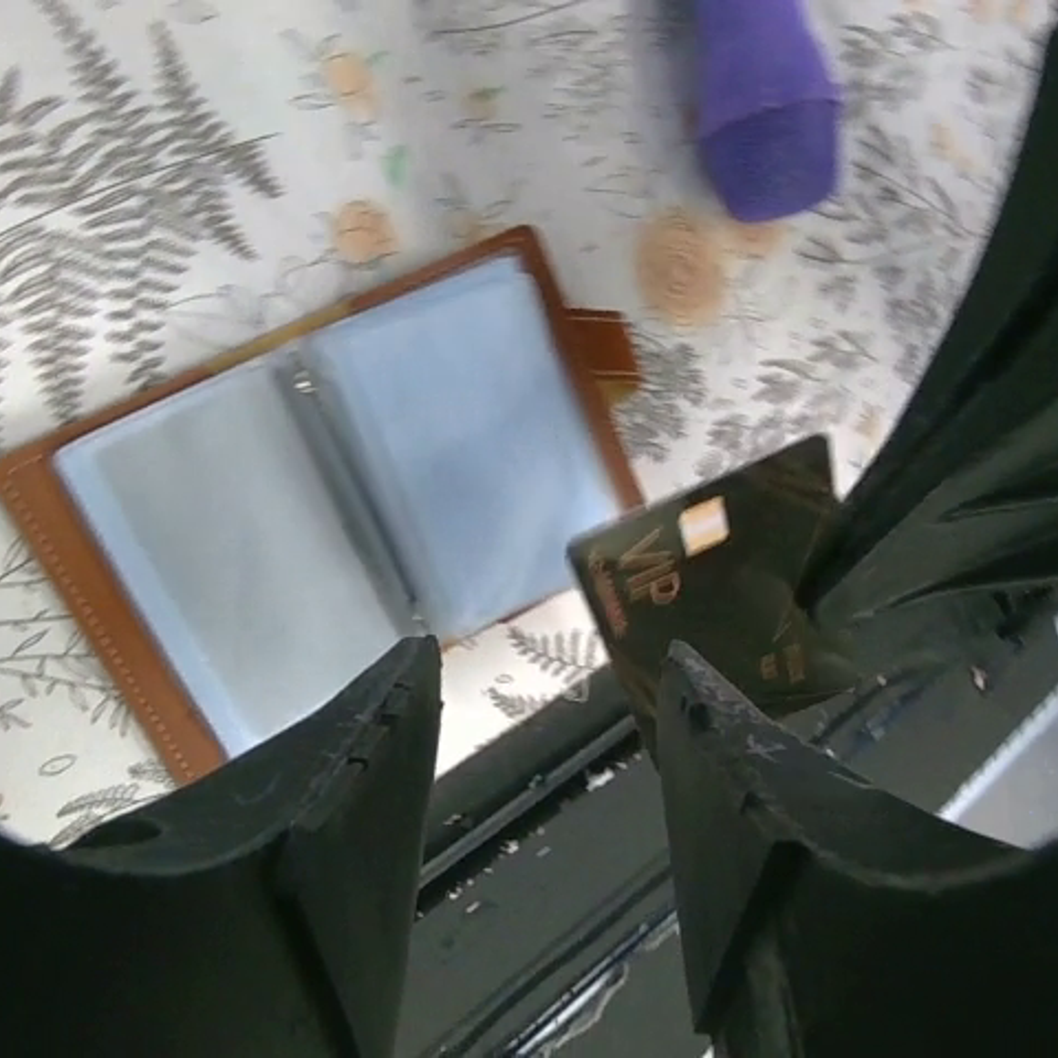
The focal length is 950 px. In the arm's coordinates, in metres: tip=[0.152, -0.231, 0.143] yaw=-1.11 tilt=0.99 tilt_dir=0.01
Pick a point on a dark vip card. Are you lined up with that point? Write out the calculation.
Dark vip card: pixel (693, 567)
Spot straight below the gripper: (298, 601)
Error right in the picture ≈ 0.043 m
Error up in the picture ≈ 0.013 m
Picture right, in the arm's axes = (cos(yaw), sin(yaw)) = (cos(-1.11), sin(-1.11)) = (0.445, -0.896)
Picture up, in the arm's axes = (-sin(yaw), cos(yaw)) = (0.896, 0.445)
Move = error right × picture right + error up × picture up = 0.043 × (0.445, -0.896) + 0.013 × (0.896, 0.445) = (0.031, -0.033) m
Goal = tip + move = (0.152, -0.231) + (0.031, -0.033) = (0.183, -0.264) m
Distance to move = √(0.031² + (-0.033)²) = 0.045 m
Lined up (within 0.02 m)? 0.045 ≥ 0.02, so no
